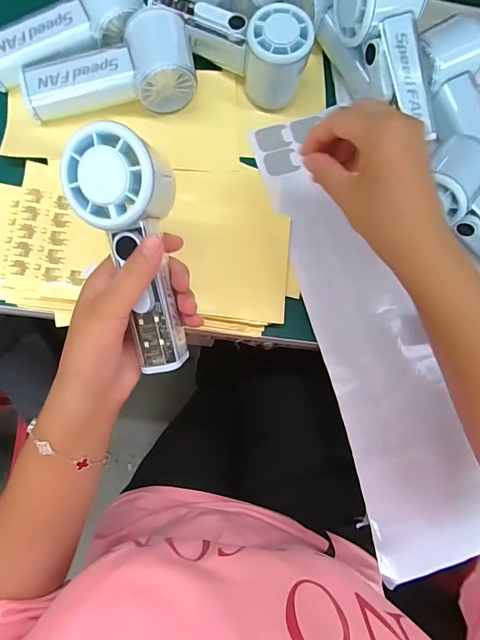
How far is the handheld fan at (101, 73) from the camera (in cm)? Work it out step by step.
Endpoints: (22, 70), (193, 59)
True span ≈ 15.4 cm
Span in pixels = sqrt((193 - 22)^2 + (70 - 59)^2) = 171 px
Focal length ≈ 390 px
Distance = focal length * true span / span in pixels = 390 * 15.4 / 171 = 35.1 cm
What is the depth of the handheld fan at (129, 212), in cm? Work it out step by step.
Endpoints: (83, 128), (187, 360)
True span ≈ 17.1 cm
Span in pixels = sqrt((187 - 83)^2 + (360 - 128)^2) = 254 px
Distance = focal length * true span / span in pixels = 390 * 17.1 / 254 = 26.3 cm
